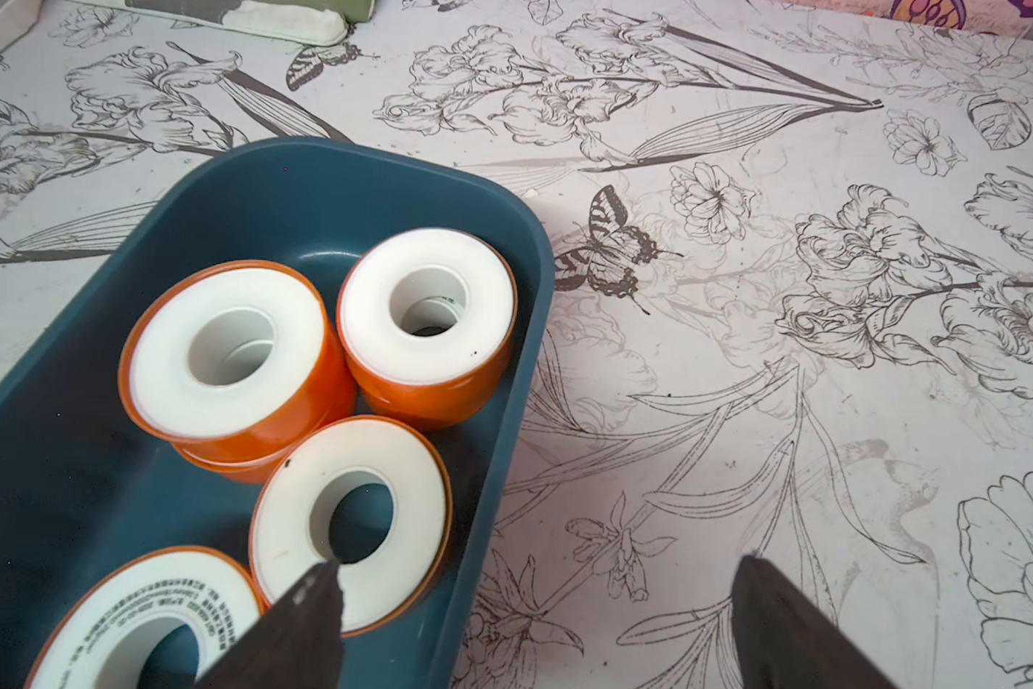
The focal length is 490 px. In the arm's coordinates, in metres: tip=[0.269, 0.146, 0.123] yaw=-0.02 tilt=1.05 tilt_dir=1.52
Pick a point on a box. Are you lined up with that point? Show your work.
Box: at (43, 489)
Where the gripper would land if lowered vertically: (525, 627)
Gap right in the picture ~ -0.174 m
Gap up in the picture ~ 0.035 m
Picture right, in the arm's axes = (cos(yaw), sin(yaw)) = (cos(-0.02), sin(-0.02)) = (1.000, -0.020)
Picture up, in the arm's axes = (-sin(yaw), cos(yaw)) = (0.020, 1.000)
Move = gap right * picture right + gap up * picture up = -0.174 * (1.000, -0.020) + 0.035 * (0.020, 1.000) = (-0.173, 0.038) m
New position = tip + move = (0.269, 0.146) + (-0.173, 0.038) = (0.096, 0.184) m
Distance to move = sqrt((-0.173)**2 + 0.038**2) = 0.177 m
Lined up (within 0.02 m)? 0.177 >= 0.02, so no
